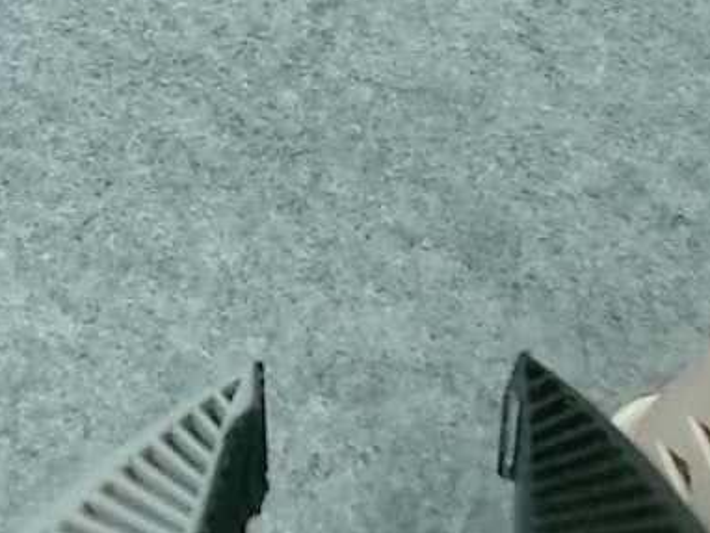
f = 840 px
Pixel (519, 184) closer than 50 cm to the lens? yep
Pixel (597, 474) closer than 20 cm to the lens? yep
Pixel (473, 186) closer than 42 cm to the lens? yep
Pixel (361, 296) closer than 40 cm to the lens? yep
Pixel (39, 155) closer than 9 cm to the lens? nope
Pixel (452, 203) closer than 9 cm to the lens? nope
